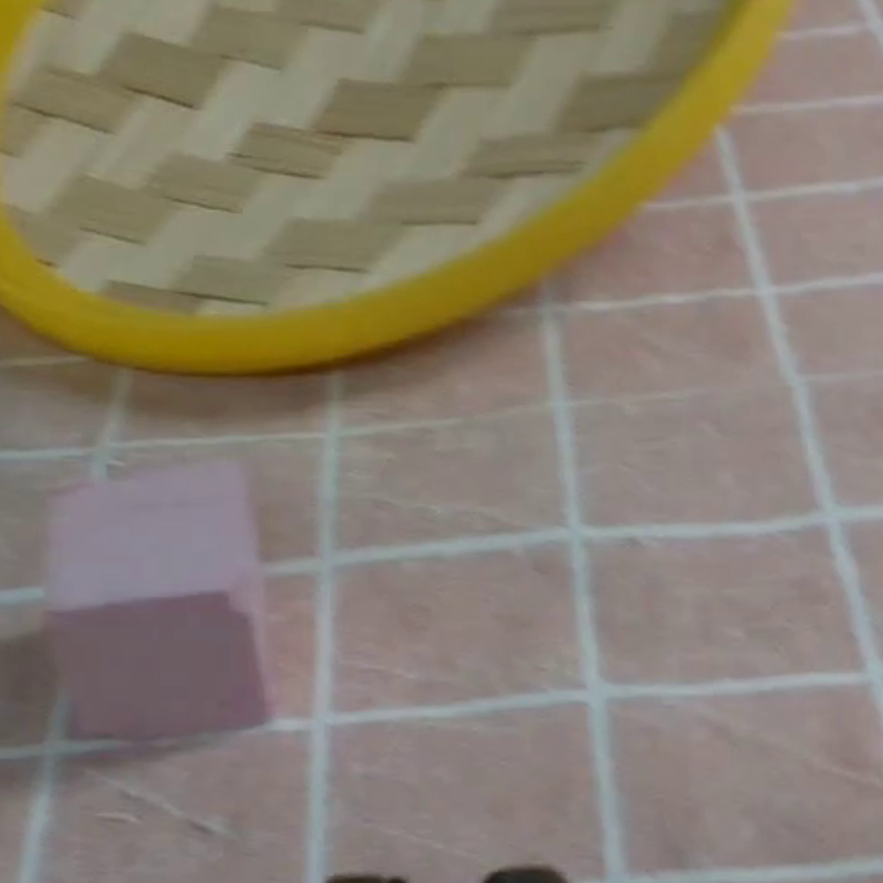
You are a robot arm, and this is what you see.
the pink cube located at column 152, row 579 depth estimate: 27.3 centimeters
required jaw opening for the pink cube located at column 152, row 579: 3.6 centimeters
